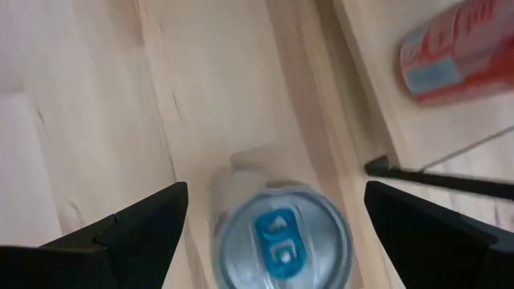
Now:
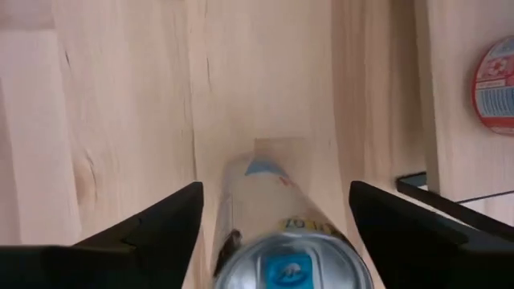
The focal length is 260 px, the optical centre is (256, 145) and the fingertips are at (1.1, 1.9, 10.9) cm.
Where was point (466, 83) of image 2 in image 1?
[394, 72]
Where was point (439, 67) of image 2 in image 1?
[372, 67]
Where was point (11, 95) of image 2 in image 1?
out of view
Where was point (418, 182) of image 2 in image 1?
[382, 165]
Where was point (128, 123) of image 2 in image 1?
[108, 163]
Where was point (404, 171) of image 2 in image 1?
[369, 158]
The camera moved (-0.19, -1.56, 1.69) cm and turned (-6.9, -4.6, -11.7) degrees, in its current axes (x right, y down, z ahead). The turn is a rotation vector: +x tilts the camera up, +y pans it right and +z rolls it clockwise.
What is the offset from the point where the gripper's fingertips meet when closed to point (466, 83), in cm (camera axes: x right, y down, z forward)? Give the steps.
Match in image 1: (394, 72)
Lens distortion: small
Corrected for the turn = (394, 72) rotated by (6.9, 4.6, 11.7) degrees = (444, 67)
Disparity in x = 444 - 466 = -22 px
Pixels from centre = 444 - 256 = 188 px
Depth = (focal length * move right - pixels from centre * move ahead) / disparity = (260 * (-0.19) - 188 * 1.69) / (-22) = (-49.4 - 317.72) / (-22) = -367.12 / (-22) = 16.7 cm
Right of the camera ≈ 13.7 cm
Down from the camera ≈ -4.1 cm
Offset = (right, down, depth) - fingertips = (13.7, -4.1, 16.7) - (1.1, 1.9, 10.9) = (12.6, -6.0, 5.8) cm
Between the fingers? no
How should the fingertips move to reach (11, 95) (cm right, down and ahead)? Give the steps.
Match in image 1: out of view, so can't triangulate
Estimated depth ≈ 18.6 cm
Right of the camera ≈ -17.8 cm
Down from the camera ≈ -3.7 cm
Offset = (right, down, depth) - fingertips = (-17.8, -3.7, 18.6) - (1.1, 1.9, 10.9) = (-18.9, -5.6, 7.7) cm
Between the fingers? no
